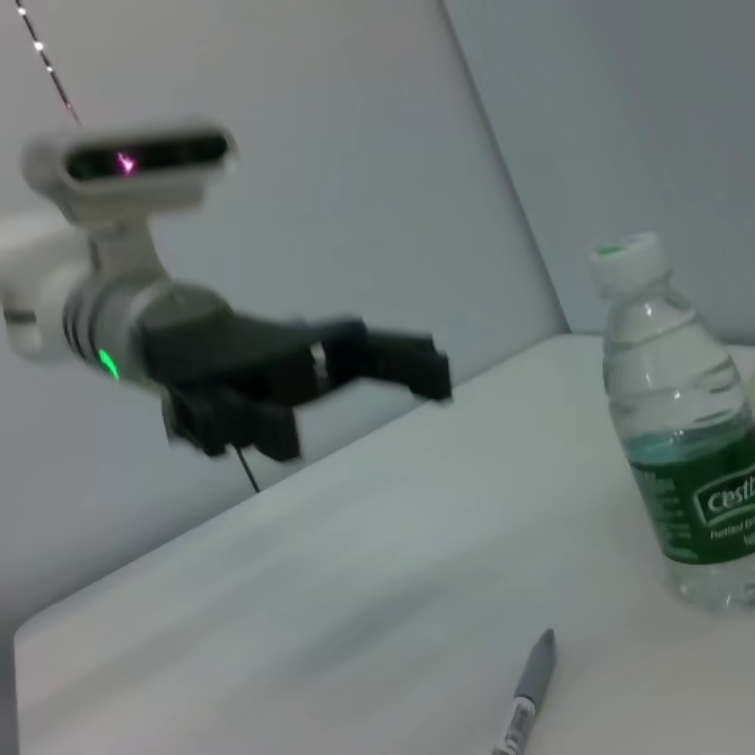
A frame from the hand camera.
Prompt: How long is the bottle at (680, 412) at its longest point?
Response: I make the bottle at (680, 412) about 17.7 cm.

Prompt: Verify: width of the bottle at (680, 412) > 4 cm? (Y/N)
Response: Y

